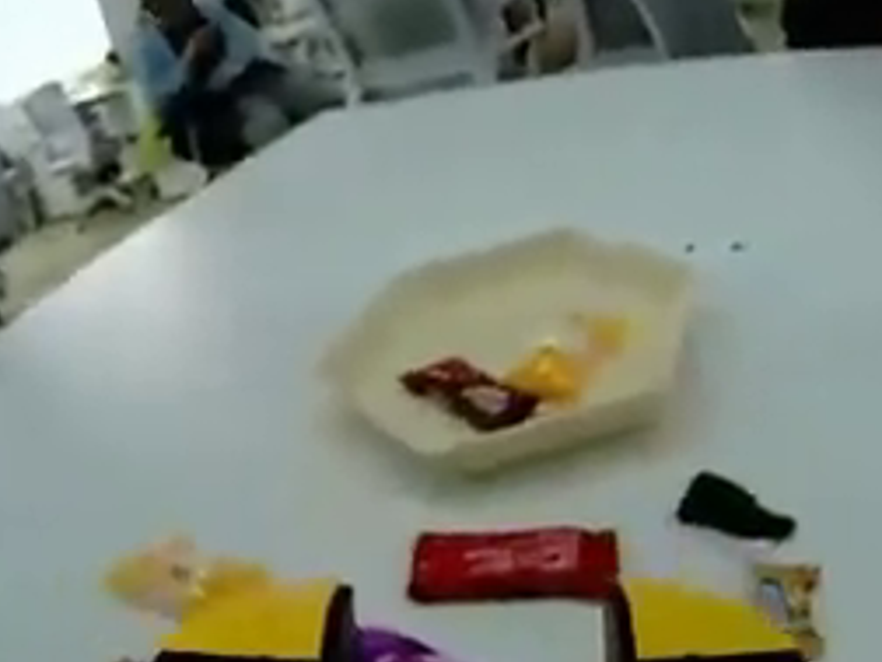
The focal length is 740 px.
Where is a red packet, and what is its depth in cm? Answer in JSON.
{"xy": [519, 562], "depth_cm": 27.2}
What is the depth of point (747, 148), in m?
0.645
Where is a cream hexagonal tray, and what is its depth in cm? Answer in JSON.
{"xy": [481, 309], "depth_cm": 47.8}
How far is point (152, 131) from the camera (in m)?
3.868
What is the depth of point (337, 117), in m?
1.185
